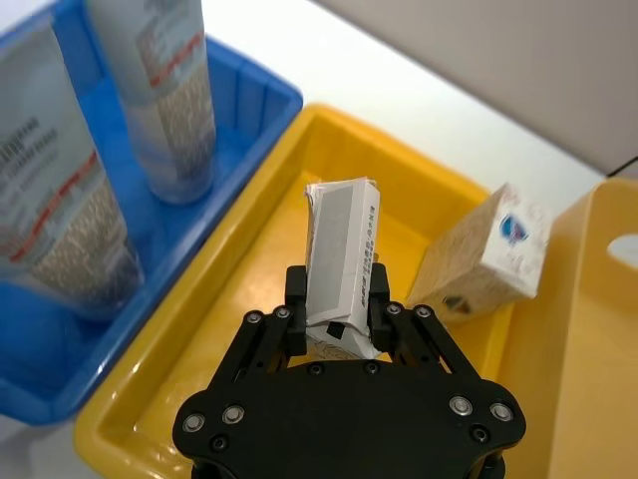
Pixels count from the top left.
From this vantage point, how far off is the carton at column 488, row 261 (centimeters)? Round it. Tell me briefly.
The camera is 21 cm from the carton at column 488, row 261.
From this vantage point, how far off is the tilted pack at column 341, row 250 (centimeters)? Round it. Tell me briefly.
The camera is 17 cm from the tilted pack at column 341, row 250.
From this vantage point, how far off is the point at column 577, row 212 (centimeters)? Round it. Tell me briefly.
The camera is 23 cm from the point at column 577, row 212.
From this vantage point, how far off is the point at column 603, row 61 (centimeters)? Round it. Tell me briefly.
The camera is 33 cm from the point at column 603, row 61.
From this vantage point, how far off is the point at column 392, row 443 (centimeters)? Round it. Tell me briefly.
The camera is 10 cm from the point at column 392, row 443.
From this vantage point, how far off is the point at column 195, row 247 (centimeters)? Round it. Tell me briefly.
The camera is 20 cm from the point at column 195, row 247.
checking depth order, the point at column 567, row 283 or the point at column 494, row 144 nearer the camera? Tell me briefly.
The point at column 567, row 283.
